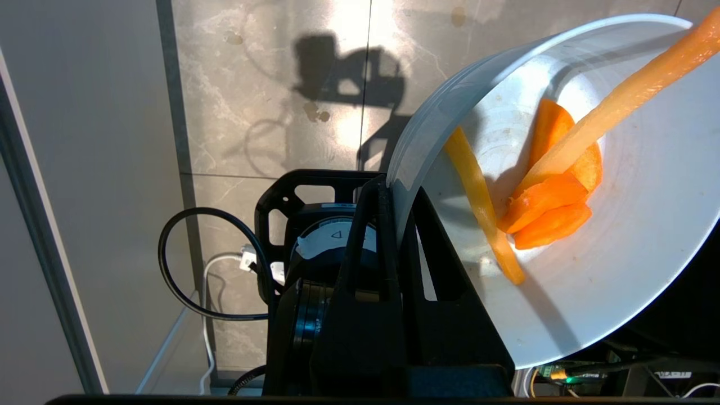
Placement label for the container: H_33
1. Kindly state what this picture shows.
The picture shows a white round container with orange pieces inside, next to black mechanical equipment above a tiled floor.
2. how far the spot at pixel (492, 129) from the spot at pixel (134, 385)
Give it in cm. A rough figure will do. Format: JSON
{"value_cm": 63}
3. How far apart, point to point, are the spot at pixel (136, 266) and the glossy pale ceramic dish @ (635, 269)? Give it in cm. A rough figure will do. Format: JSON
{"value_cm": 60}
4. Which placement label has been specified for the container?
The specified placement label is H_33.
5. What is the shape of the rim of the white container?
Round.
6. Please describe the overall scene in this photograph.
A white round container holding several orange pieces occupies the right side of the view, beside black mechanical parts. Below lies a tiled floor on which a shadow is cast, with black and white cables near a grey surface on the left. Additional wiring is visible at the lower right.
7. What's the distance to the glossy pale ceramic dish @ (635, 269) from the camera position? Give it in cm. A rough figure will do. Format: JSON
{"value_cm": 19}
